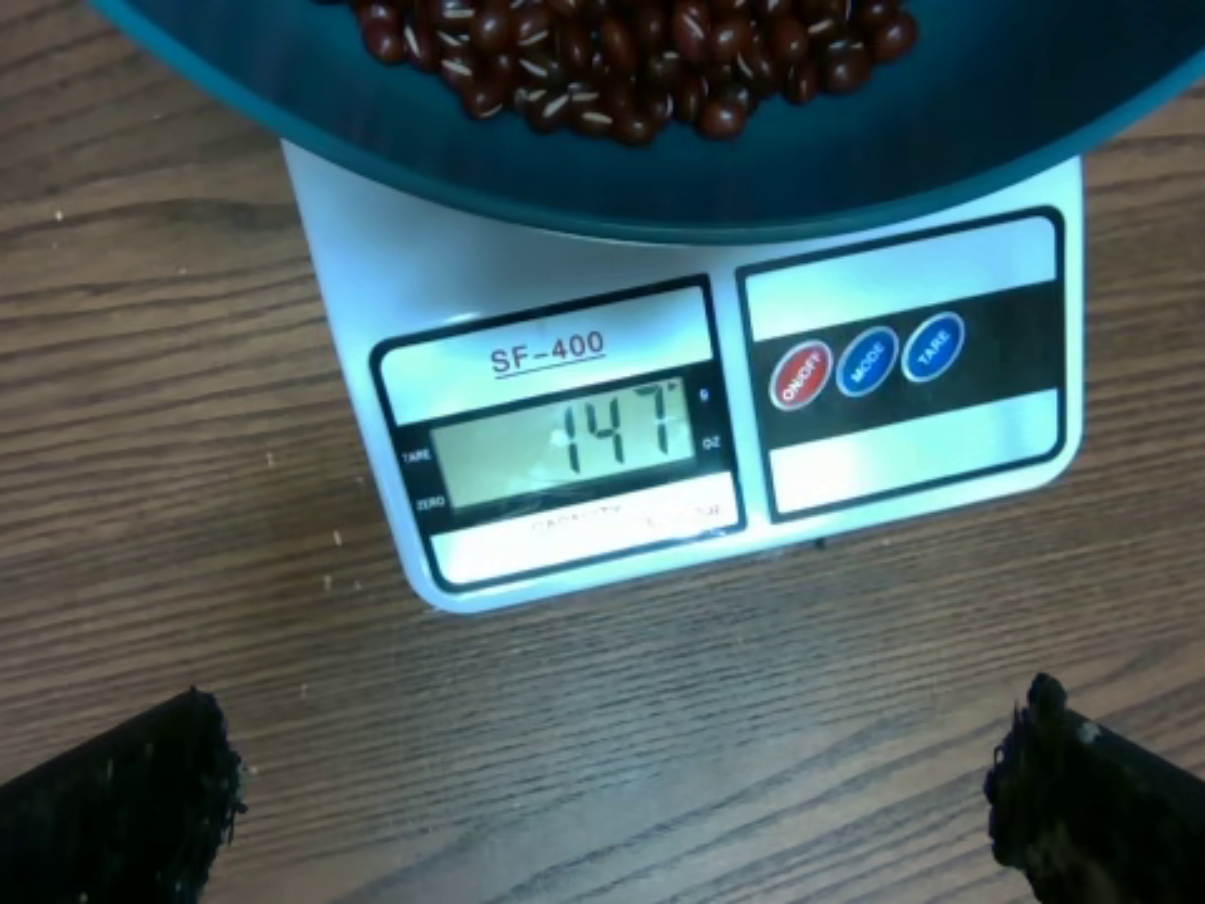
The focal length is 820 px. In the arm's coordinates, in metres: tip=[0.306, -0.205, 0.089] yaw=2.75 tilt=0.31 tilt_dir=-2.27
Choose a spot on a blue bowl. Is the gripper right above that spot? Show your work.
Blue bowl: pixel (1028, 76)
Where the gripper would land: (594, 545)
Error right in the picture ≈ 0.053 m
Error up in the picture ≈ 0.080 m
Picture right, in the arm's axes = (cos(yaw), sin(yaw)) = (cos(2.75), sin(2.75)) = (-0.924, 0.382)
Picture up, in the arm's axes = (-sin(yaw), cos(yaw)) = (-0.382, -0.924)
Move = error right · picture right + error up · picture up = 0.053 · (-0.924, 0.382) + 0.080 · (-0.382, -0.924) = (-0.080, -0.054) m
Target = tip + move = (0.306, -0.205) + (-0.080, -0.054) = (0.226, -0.259) m
Length of the move = √((-0.080)² + (-0.054)²) = 0.097 m
Lined up (within 0.02 m)? 0.097 ≥ 0.02, so no
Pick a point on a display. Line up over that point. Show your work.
Display: pixel (588, 438)
Where the gripper would land: (594, 545)
Error right in the picture ≈ -0.001 m
Error up in the picture ≈ 0.024 m
Picture right, in the arm's axes = (cos(yaw), sin(yaw)) = (cos(2.75), sin(2.75)) = (-0.924, 0.382)
Picture up, in the arm's axes = (-sin(yaw), cos(yaw)) = (-0.382, -0.924)
Move = error right · picture right + error up · picture up = -0.001 · (-0.924, 0.382) + 0.024 · (-0.382, -0.924) = (-0.008, -0.023) m
Target = tip + move = (0.306, -0.205) + (-0.008, -0.023) = (0.298, -0.228) m
Length of the move = √((-0.008)² + (-0.023)²) = 0.024 m
Lined up to begin with (within 0.02 m)? 0.024 ≥ 0.02, so no
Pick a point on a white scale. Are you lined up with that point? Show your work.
White scale: pixel (648, 410)
Where the gripper would land: (594, 545)
Error right in the picture ≈ 0.012 m
Error up in the picture ≈ 0.030 m
Picture right, in the arm's axes = (cos(yaw), sin(yaw)) = (cos(2.75), sin(2.75)) = (-0.924, 0.382)
Picture up, in the arm's axes = (-sin(yaw), cos(yaw)) = (-0.382, -0.924)
Move = error right · picture right + error up · picture up = 0.012 · (-0.924, 0.382) + 0.030 · (-0.382, -0.924) = (-0.023, -0.023) m
Target = tip + move = (0.306, -0.205) + (-0.023, -0.023) = (0.283, -0.228) m
Length of the move = √((-0.023)² + (-0.023)²) = 0.033 m
Lined up (within 0.02 m)? 0.033 ≥ 0.02, so no
